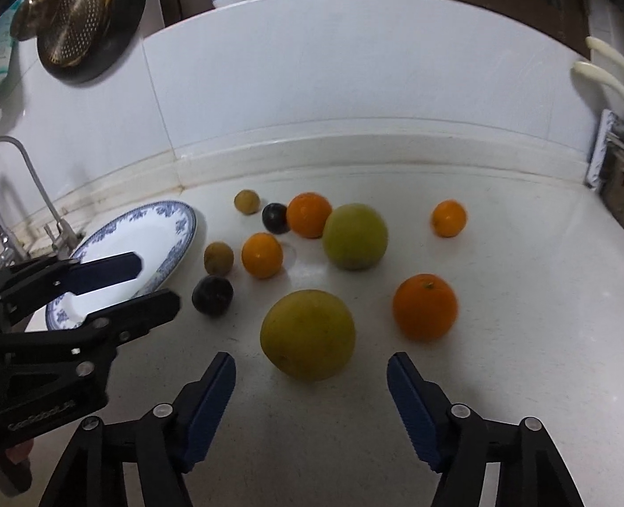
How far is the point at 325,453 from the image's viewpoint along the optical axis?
0.111 metres

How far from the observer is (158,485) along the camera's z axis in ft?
0.122

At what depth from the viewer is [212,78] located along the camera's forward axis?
282 millimetres

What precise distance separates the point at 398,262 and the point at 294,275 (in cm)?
8.2

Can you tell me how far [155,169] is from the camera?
0.354 meters

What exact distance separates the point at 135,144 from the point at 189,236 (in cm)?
23.3

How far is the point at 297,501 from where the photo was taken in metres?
0.091

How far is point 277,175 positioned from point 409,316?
0.270 m

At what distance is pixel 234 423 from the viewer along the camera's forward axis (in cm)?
12.6

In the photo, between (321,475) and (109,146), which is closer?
(321,475)

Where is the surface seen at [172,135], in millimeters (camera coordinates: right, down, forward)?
(-198, -175, 331)

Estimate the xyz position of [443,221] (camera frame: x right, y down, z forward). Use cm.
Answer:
(11.1, -2.9, 21.2)

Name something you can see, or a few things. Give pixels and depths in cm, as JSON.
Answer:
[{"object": "small orange", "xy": [448, 218], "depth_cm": 20.9}, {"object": "big yellow fruit", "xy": [308, 334], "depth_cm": 12.1}]

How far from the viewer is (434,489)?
8.5 centimetres

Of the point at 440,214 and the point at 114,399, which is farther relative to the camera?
the point at 440,214

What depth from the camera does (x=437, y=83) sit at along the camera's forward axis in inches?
10.87

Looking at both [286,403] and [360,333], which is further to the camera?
[360,333]

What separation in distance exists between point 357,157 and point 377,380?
0.938ft
